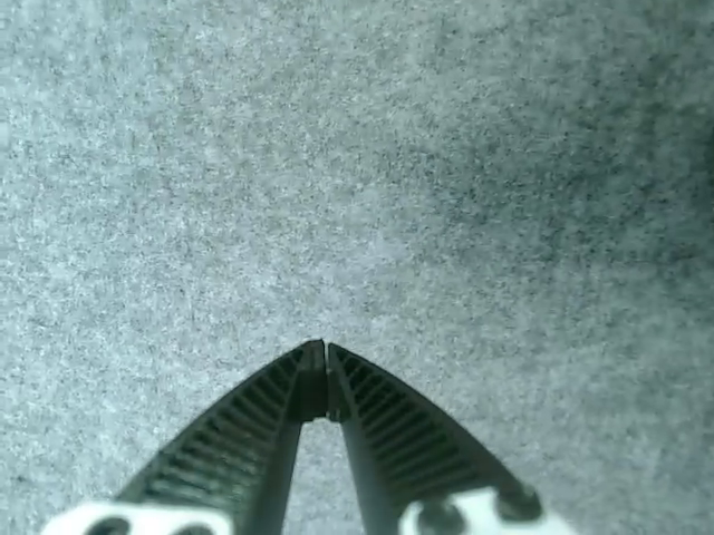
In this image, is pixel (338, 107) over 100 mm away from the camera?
yep
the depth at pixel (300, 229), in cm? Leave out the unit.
20.3
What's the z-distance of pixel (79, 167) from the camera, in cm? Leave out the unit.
21.6
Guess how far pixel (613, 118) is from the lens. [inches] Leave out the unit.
6.9
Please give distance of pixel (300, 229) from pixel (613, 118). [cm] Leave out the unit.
12.1
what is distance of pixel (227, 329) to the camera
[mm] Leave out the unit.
215
